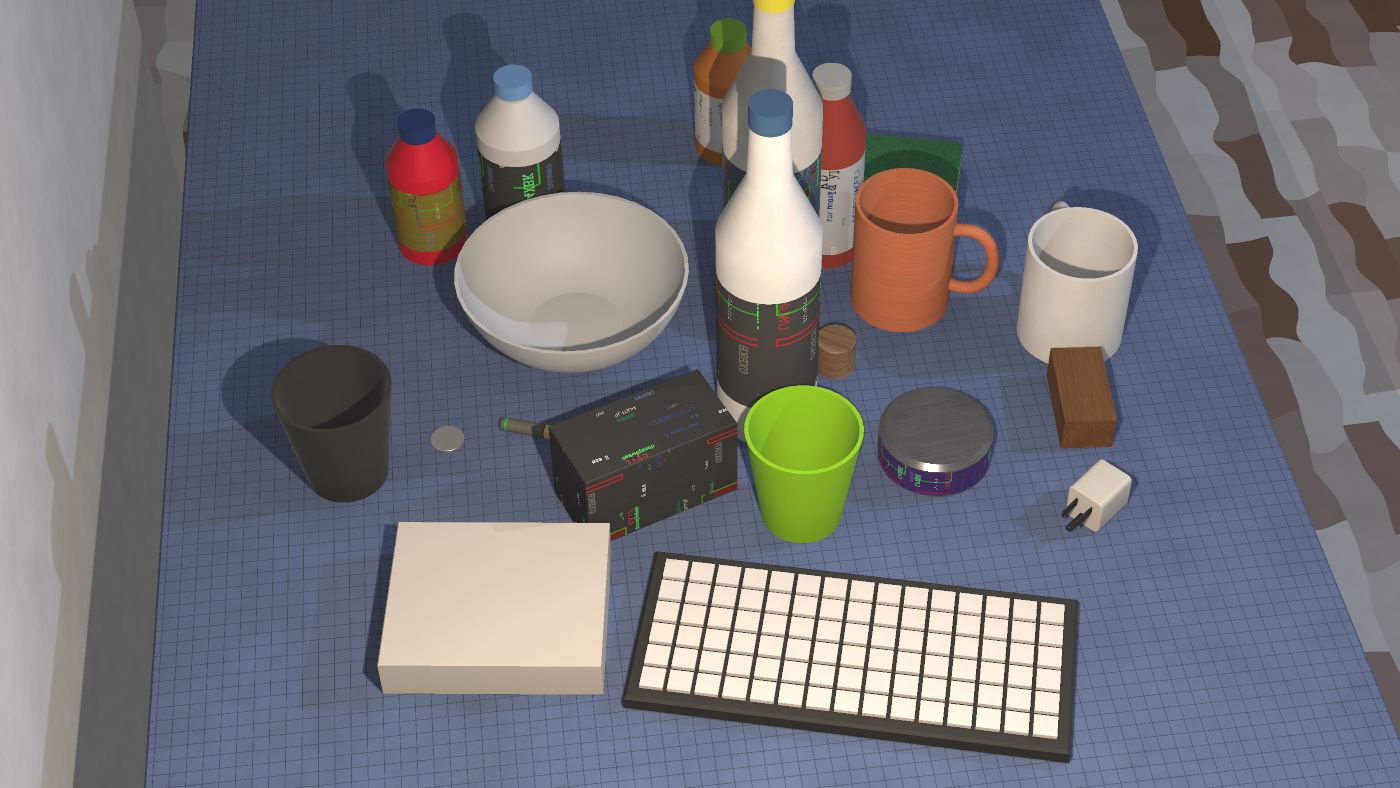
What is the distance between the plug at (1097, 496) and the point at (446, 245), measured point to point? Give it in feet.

1.9ft

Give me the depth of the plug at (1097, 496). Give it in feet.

5.1ft

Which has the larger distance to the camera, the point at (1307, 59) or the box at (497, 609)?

the point at (1307, 59)

